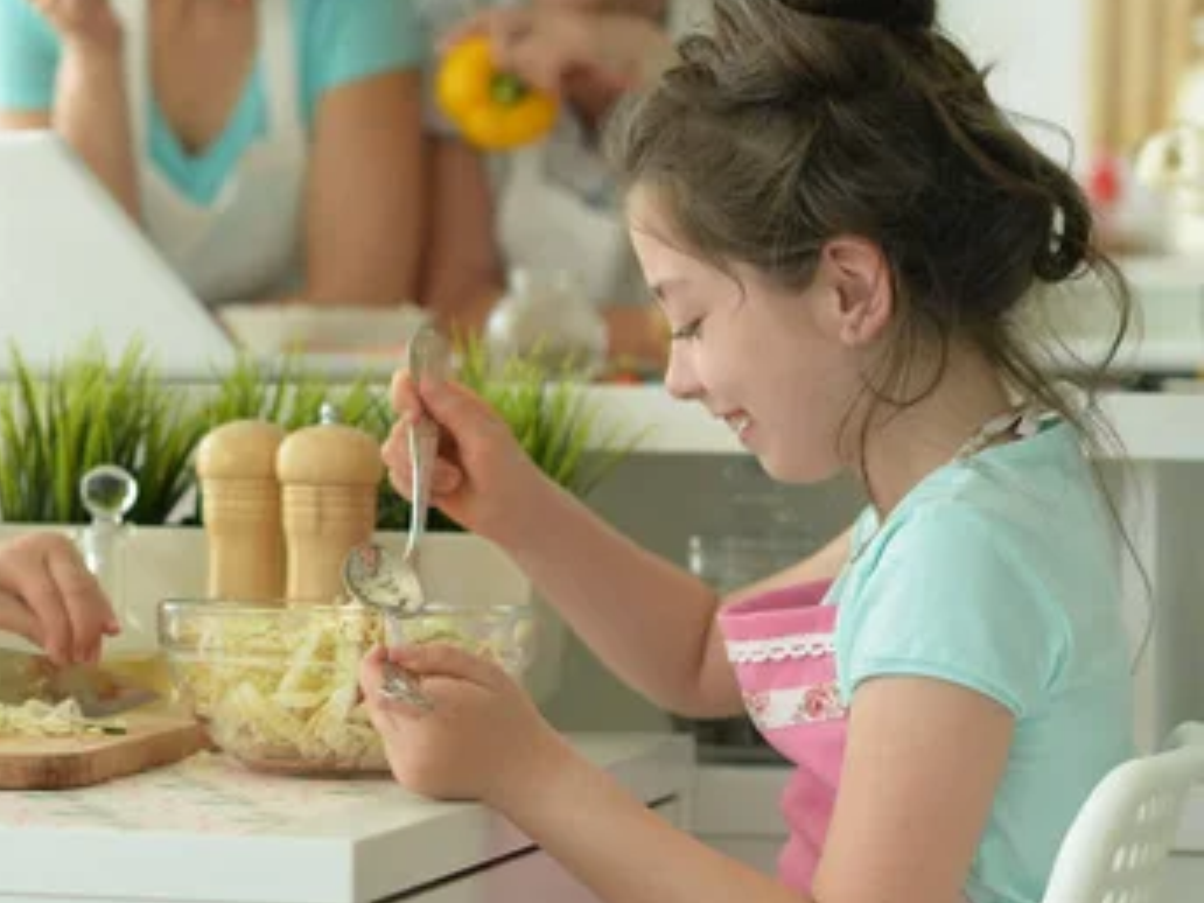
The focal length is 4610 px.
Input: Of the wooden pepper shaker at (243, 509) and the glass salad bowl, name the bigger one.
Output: the glass salad bowl
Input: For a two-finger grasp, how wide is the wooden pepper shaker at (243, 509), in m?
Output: 0.04 m
